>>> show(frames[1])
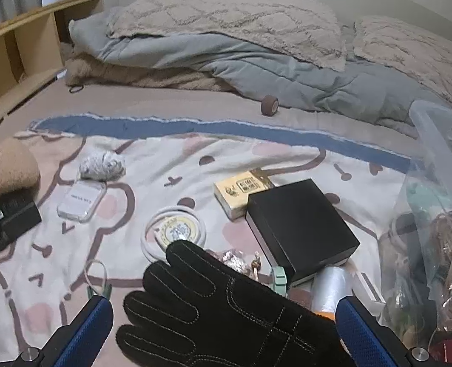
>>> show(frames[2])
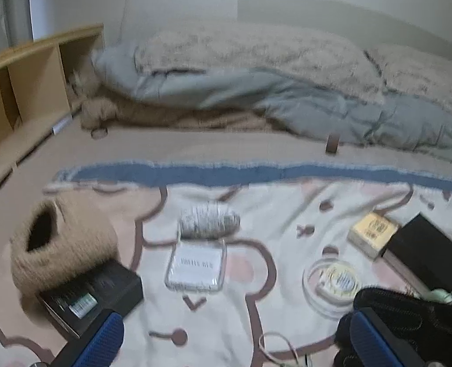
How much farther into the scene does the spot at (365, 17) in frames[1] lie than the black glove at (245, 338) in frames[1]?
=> 19.4 inches
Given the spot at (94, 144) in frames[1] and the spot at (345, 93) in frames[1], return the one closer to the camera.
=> the spot at (94, 144) in frames[1]
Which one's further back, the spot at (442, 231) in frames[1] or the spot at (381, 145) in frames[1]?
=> the spot at (381, 145) in frames[1]
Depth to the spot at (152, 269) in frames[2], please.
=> 13.0 inches
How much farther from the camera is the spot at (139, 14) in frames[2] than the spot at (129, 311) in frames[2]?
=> 25.4 inches
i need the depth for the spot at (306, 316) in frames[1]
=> 7.6 inches
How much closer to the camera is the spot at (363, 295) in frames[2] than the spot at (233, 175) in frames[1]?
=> 5.5 inches
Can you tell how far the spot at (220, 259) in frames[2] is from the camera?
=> 13.3 inches
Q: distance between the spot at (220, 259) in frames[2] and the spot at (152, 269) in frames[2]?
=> 3.6 inches
